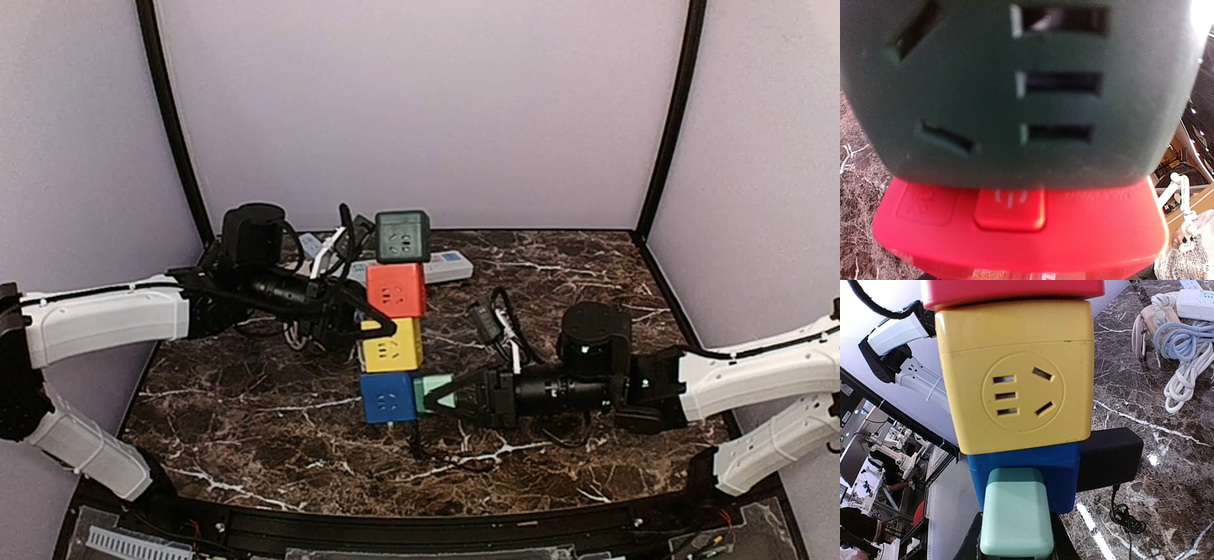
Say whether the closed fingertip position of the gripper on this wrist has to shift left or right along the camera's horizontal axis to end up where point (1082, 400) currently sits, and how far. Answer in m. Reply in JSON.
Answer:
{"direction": "right", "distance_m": 0.024}

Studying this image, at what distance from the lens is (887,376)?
1.182 feet

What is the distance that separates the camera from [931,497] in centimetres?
73.3

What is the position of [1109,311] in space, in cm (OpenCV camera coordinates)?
(29.1, -36.2, 55.6)

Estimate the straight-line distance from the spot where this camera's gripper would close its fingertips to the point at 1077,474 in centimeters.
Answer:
3.7

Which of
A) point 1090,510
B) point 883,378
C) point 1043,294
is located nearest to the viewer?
point 1043,294

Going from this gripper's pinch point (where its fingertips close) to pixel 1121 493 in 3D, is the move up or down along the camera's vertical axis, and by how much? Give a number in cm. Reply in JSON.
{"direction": "down", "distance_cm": 5.4}

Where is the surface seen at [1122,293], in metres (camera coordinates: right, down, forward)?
(0.361, -0.455, 0.555)

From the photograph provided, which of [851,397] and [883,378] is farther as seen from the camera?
[851,397]

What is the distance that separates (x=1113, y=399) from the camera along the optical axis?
1.188ft

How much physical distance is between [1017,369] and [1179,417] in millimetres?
296

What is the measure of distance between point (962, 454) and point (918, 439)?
565 mm

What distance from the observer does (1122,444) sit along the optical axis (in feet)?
0.35

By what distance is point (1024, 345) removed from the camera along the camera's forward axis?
64mm

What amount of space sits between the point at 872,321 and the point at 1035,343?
2.315 feet

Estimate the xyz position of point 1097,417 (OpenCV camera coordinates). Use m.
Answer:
(0.147, -0.006, 0.369)

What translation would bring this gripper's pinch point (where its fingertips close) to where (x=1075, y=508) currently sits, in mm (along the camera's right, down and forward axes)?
(86, 89, 201)

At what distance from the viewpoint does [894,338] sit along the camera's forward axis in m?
0.28

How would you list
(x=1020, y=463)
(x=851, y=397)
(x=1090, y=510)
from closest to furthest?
(x=1020, y=463)
(x=1090, y=510)
(x=851, y=397)

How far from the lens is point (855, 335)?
47.3 cm

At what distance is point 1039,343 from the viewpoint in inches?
2.54

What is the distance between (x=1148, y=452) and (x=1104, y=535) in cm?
13.5

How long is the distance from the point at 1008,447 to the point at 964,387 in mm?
30

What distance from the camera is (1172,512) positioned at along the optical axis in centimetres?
18.3

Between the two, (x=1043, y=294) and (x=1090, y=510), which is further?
(x=1090, y=510)

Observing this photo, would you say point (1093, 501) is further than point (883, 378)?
No

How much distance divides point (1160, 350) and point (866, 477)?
377.6 cm
